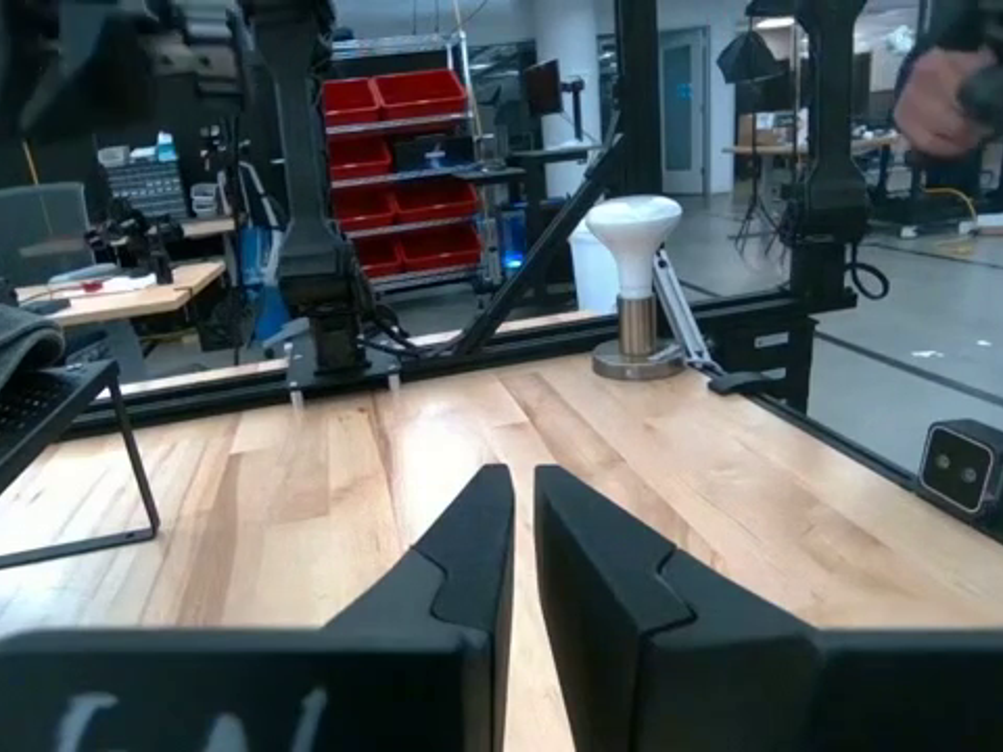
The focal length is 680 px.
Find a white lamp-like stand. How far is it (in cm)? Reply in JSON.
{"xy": [634, 220], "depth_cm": 64.2}
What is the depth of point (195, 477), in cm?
59.7
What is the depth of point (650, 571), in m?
0.070
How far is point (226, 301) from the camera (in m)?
2.538
